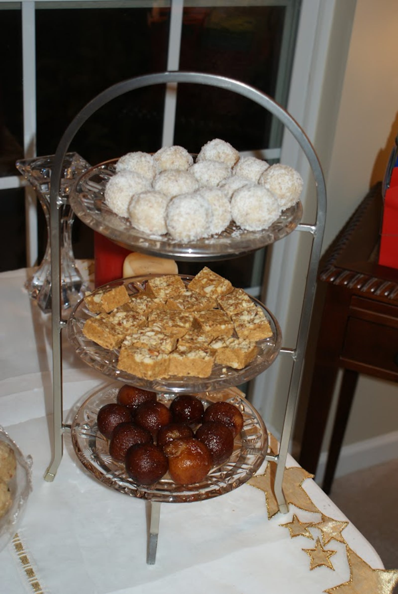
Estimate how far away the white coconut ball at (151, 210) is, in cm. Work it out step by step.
Edge pixels: (153, 190), (153, 235)
Actual size ≈ 5.3 cm
Apparent size = 235 - 190 = 45 px
Focal length ≈ 630 px
Depth = focal length · actual size / apparent size = 630 · 5.3 / 45 = 74.2 cm
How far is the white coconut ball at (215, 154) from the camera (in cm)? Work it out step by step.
Edge pixels: (200, 150), (239, 157)
Actual size ≈ 6.0 cm
Apparent size = √((239 - 200)² + (157 - 150)²) = 40 px
Depth = focal length · actual size / apparent size = 630 · 6.0 / 40 = 94.5 cm
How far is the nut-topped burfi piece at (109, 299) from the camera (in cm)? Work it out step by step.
Edge pixels: (87, 307), (127, 292)
Actual size ≈ 6.6 cm
Apparent size = √((127 - 87)² + (307 - 292)²) = 43 px
Depth = focal length · actual size / apparent size = 630 · 6.6 / 43 = 96.7 cm
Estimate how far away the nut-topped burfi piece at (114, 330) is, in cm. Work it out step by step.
Edge pixels: (84, 335), (146, 319)
Actual size ≈ 9.0 cm
Apparent size = √((146 - 84)² + (335 - 319)²) = 64 px
Depth = focal length · actual size / apparent size = 630 · 9.0 / 64 = 88.6 cm
